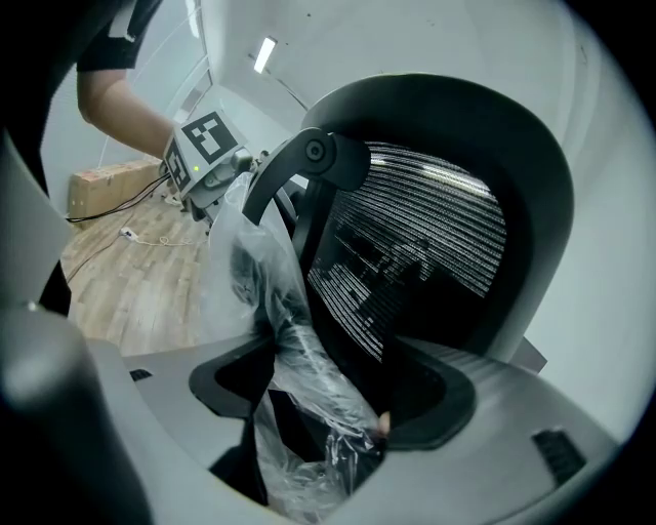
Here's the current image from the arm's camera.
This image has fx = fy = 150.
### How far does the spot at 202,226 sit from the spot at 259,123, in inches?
Approx. 133.7in

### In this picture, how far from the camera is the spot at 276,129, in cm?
Approx. 350.8cm

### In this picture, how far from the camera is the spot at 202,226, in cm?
Approx. 200.7cm

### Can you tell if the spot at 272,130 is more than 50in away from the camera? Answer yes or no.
Yes

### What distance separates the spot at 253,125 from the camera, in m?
Approx. 3.165m

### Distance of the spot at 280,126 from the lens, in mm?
Approx. 3516mm

